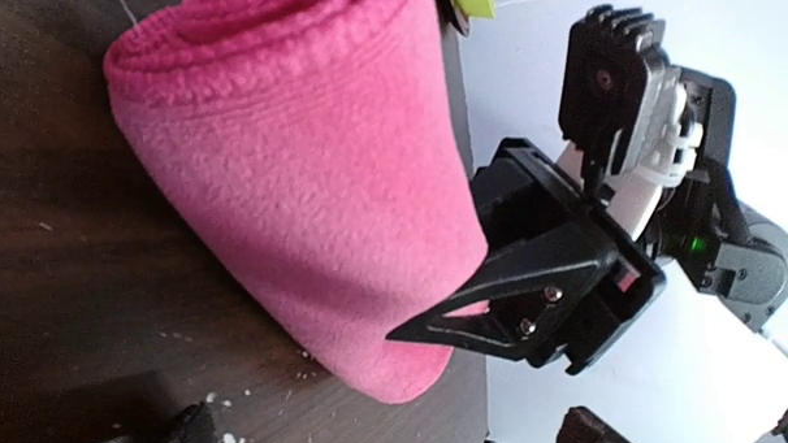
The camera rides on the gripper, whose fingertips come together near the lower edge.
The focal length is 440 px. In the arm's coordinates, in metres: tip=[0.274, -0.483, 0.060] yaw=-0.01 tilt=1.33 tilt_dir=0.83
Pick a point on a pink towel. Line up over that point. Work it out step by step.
Pink towel: at (281, 99)
Going straight down, the gripper lands at: (223, 418)
Error right in the picture ≈ -0.056 m (measured in the arm's xy plane; from this camera angle, the point appears right of the landing spot)
Error up in the picture ≈ 0.053 m
Picture right, in the arm's axes = (cos(yaw), sin(yaw)) = (cos(-0.01), sin(-0.01)) = (1.000, -0.010)
Picture up, in the arm's axes = (-sin(yaw), cos(yaw)) = (0.010, 1.000)
Move = error right × picture right + error up × picture up = -0.056 × (1.000, -0.010) + 0.053 × (0.010, 1.000) = (-0.055, 0.054) m
Target = tip + move = (0.274, -0.483) + (-0.055, 0.054) = (0.219, -0.429) m
Length of the move = √((-0.055)² + 0.054²) = 0.077 m
Lined up to begin with (within 0.02 m)? 0.077 ≥ 0.02, so no
